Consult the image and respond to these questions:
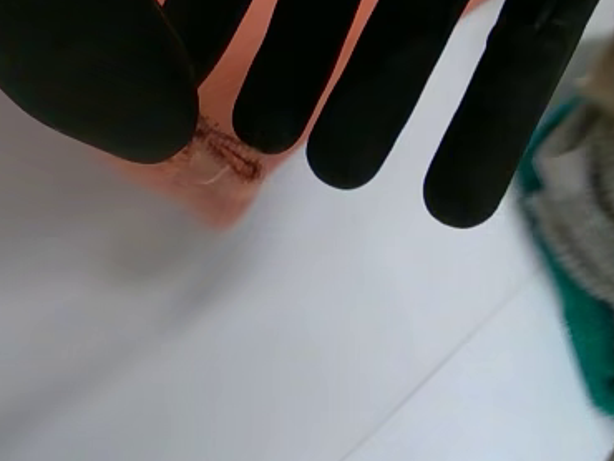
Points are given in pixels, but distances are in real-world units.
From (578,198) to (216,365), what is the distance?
202mm

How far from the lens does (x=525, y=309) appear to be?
1.218 ft

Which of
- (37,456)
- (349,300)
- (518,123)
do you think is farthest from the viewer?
(349,300)

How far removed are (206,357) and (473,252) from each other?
16.8cm

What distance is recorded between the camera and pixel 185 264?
23.7cm

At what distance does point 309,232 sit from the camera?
10.93 inches

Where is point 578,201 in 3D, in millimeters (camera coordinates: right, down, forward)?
(134, -15, 333)

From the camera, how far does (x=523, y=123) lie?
12.2cm

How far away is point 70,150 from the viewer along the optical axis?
21.4 centimetres

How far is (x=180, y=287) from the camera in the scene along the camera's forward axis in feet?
0.770

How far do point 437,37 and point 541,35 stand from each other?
0.020 meters

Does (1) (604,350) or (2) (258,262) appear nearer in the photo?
(2) (258,262)

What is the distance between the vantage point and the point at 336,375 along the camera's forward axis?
0.277 m

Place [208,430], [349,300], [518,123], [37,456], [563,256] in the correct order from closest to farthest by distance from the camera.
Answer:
[518,123] → [37,456] → [208,430] → [349,300] → [563,256]

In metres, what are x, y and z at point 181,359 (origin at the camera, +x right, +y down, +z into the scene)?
(-0.045, 0.046, 0.232)

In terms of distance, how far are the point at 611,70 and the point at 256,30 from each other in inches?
7.14

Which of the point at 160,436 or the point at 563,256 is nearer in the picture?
the point at 160,436

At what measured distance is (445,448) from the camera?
12.44 inches

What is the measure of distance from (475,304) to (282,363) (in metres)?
0.128

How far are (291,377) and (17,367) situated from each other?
0.107 metres

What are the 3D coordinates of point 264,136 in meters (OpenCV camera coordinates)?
(-0.009, -0.019, 0.132)

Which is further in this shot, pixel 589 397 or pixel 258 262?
pixel 589 397

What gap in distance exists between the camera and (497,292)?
35.6cm
